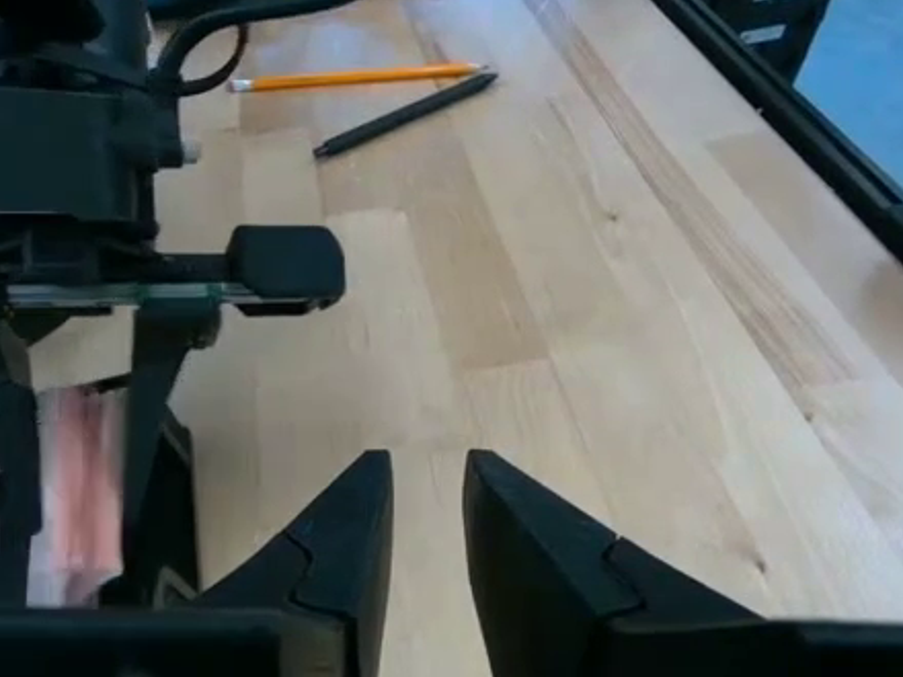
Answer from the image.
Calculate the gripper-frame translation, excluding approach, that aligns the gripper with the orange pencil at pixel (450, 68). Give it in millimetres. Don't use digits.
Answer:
right: forty-seven millimetres; up: ninety-six millimetres
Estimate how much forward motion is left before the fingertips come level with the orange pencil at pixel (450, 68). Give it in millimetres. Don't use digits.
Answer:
four hundred eighteen millimetres
